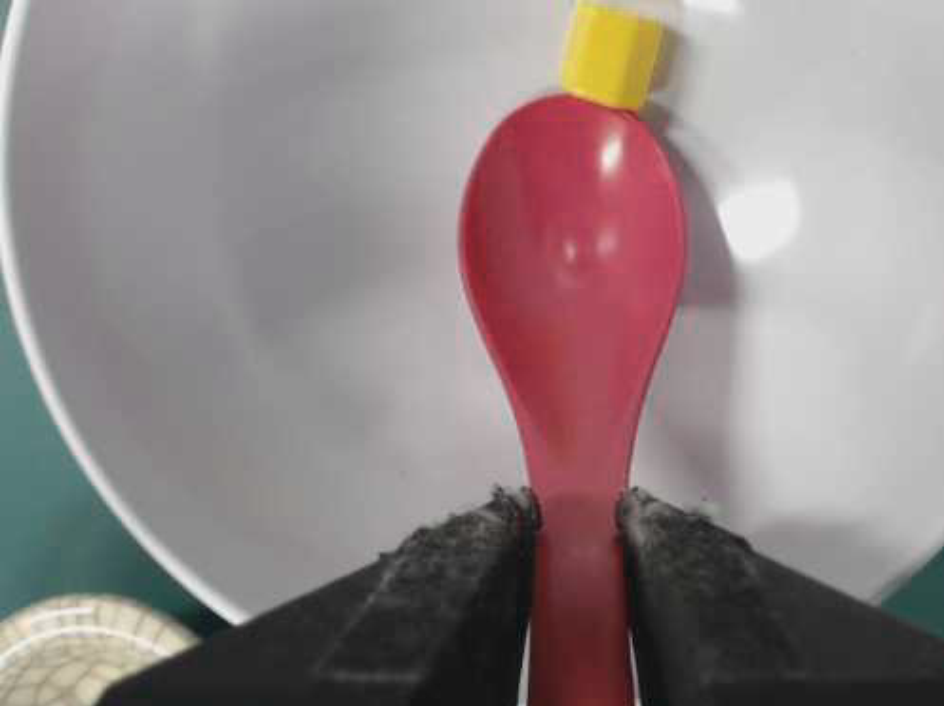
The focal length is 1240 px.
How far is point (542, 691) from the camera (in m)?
0.150
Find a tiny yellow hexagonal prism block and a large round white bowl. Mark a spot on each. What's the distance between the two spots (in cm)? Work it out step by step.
Tiny yellow hexagonal prism block: pixel (612, 50), depth ≈ 20.1 cm
Large round white bowl: pixel (230, 285), depth ≈ 21.1 cm
Offset across the image ≈ 7.5 cm
Depth offset = 21.1 − 20.1 = 1.0 cm
Straight-line distance = √(offset across the image² + depth offset²) = √(7.5² + 1.0²) = 7.6 cm
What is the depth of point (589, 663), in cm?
15.3
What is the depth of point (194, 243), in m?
0.207
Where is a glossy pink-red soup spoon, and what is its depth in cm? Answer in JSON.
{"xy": [572, 285], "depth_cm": 19.4}
